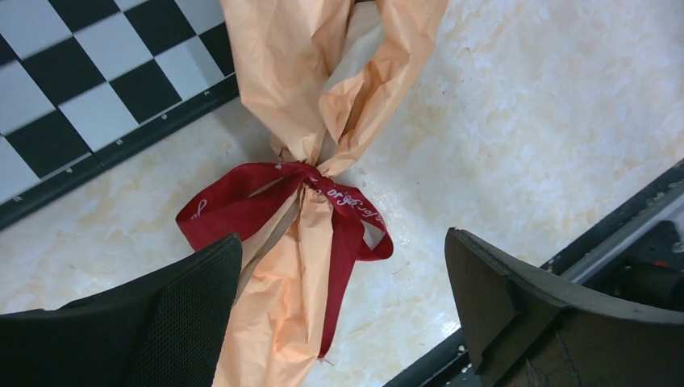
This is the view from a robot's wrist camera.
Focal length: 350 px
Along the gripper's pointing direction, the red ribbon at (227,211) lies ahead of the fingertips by 5.4 cm.
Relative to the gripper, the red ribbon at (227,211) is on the left.
